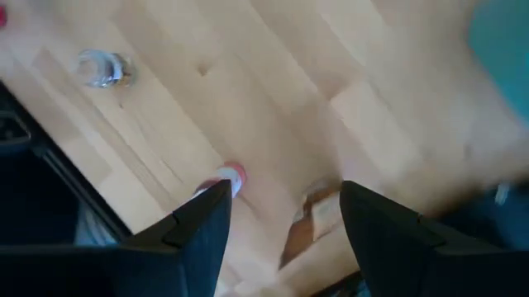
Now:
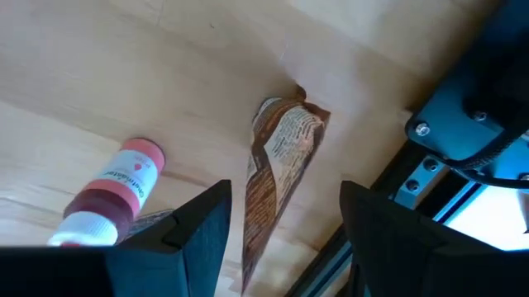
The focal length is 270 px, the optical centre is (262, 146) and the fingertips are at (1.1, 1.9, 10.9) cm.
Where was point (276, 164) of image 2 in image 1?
[318, 219]
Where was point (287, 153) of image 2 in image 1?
[327, 216]
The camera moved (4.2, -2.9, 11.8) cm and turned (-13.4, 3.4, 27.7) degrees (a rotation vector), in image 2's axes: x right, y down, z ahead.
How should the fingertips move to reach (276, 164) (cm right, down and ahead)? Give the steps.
In image 1: (318, 219)
Lens distortion: small
Without the rotation = (318, 219) rotated by (13.4, -3.4, -27.7) degrees = (313, 127)
Parallax in x = 313 − 276 = 37 px
Pixels from centre = 313 − 262 = 51 px
Depth = (focal length × move right − pixels from centre × move ahead) ÷ parallax = (270 × 4.2 − 51 × 11.8) ÷ 37 = (1134 − 601.8) ÷ 37 = 532.2 ÷ 37 = 14.4 cm
Right of the camera = (x − centre x) × depth ÷ focal length = (276 − 262) × 14.4 ÷ 270 = 0.7 cm
Down from the camera = (y − centre y) × depth ÷ focal length = (164 − 146) × 14.4 ÷ 270 = 1.0 cm
Offset = (right, down, depth) − fingertips = (0.7, 1.0, 14.4) − (1.1, 1.9, 10.9) = (-0.4, -0.9, 3.5) cm
If I closed now, would that point be between the fingertips? no
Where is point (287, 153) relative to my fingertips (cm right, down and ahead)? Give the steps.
In image 1: (327, 216)
Lens distortion: small
Without the rotation = (327, 216) rotated by (13.4, -3.4, -27.7) degrees = (319, 120)
Parallax in y = 120 − 153 = -33 px
Pixels from centre = 120 − 146 = -26 px
Depth = (focal length × move down − pixels from centre × move ahead) ÷ parallax = (270 × (-2.9) − (-26) × 11.8) ÷ (-33) = (-783 − (-306.8)) ÷ (-33) = -476.2 ÷ (-33) = 14.4 cm
Right of the camera = (x − centre x) × depth ÷ focal length = (287 − 262) × 14.4 ÷ 270 = 1.3 cm
Down from the camera = (y − centre y) × depth ÷ focal length = (153 − 146) × 14.4 ÷ 270 = 0.4 cm
Offset = (right, down, depth) − fingertips = (1.3, 0.4, 14.4) − (1.1, 1.9, 10.9) = (0.2, -1.5, 3.5) cm
If I closed now, would that point be between the fingertips? no
